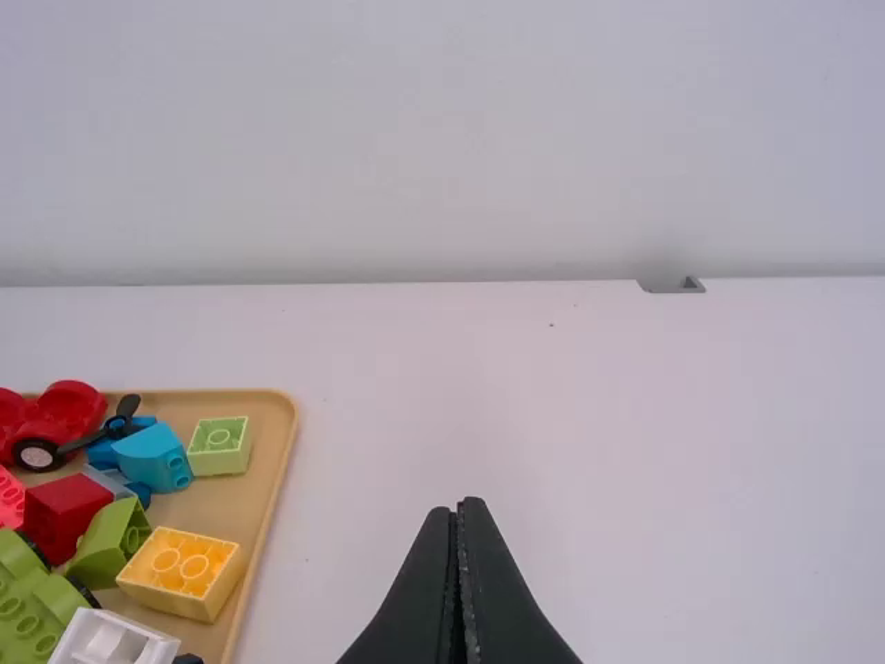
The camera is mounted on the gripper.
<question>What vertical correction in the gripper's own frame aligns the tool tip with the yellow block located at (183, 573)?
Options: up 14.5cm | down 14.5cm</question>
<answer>down 14.5cm</answer>
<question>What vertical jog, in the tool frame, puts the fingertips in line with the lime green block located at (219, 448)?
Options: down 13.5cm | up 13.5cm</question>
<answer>down 13.5cm</answer>
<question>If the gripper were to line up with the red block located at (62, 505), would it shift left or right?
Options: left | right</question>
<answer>left</answer>
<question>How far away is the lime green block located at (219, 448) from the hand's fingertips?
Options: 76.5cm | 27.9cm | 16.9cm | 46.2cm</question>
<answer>27.9cm</answer>
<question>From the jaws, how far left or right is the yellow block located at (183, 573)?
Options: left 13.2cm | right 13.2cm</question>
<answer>left 13.2cm</answer>
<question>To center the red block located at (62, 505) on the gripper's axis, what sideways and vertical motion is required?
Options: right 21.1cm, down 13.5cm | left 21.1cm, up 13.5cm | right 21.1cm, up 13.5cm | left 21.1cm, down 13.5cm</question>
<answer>left 21.1cm, down 13.5cm</answer>
